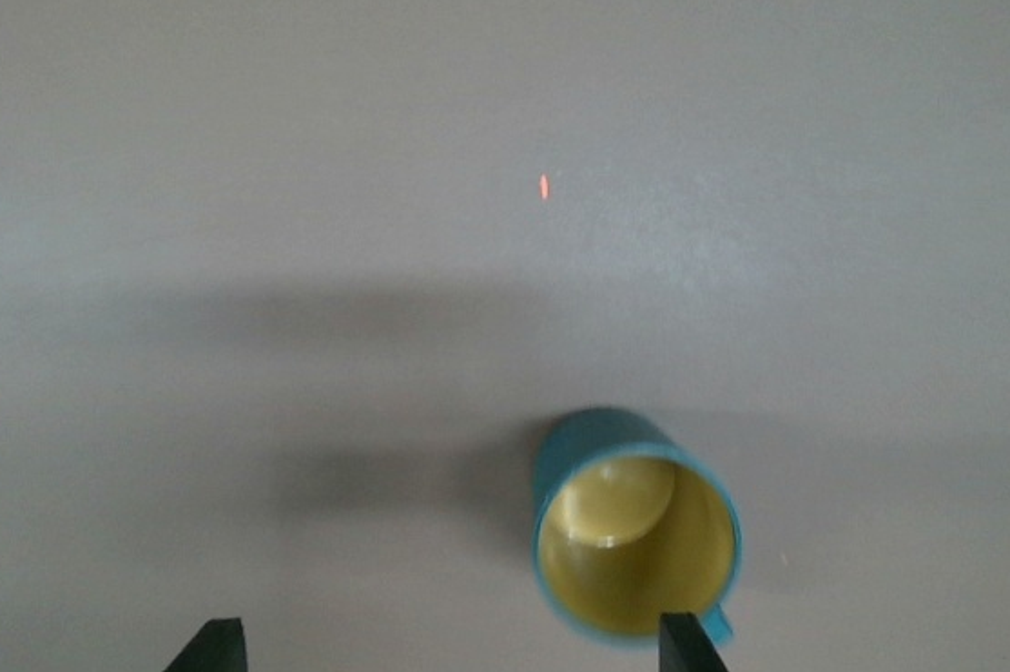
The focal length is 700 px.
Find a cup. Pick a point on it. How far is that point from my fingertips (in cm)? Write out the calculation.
Where the fingertips would meet: pixel (453, 627), depth ≈ 16.4 cm
Cup: pixel (637, 528), depth ≈ 36.9 cm
Ahead = object depth - fingertip depth = 36.9 - 16.4 = 20.5 cm
Right of the fingertips ≈ 8.3 cm
Down from the fingertips ≈ 2.2 cm
Distance = √(ahead² + right² + down²) = √(20.5² + 8.3² + 2.2²) = 22.2 cm
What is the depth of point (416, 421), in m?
0.367
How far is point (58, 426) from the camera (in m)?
0.371
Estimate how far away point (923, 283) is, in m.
0.352
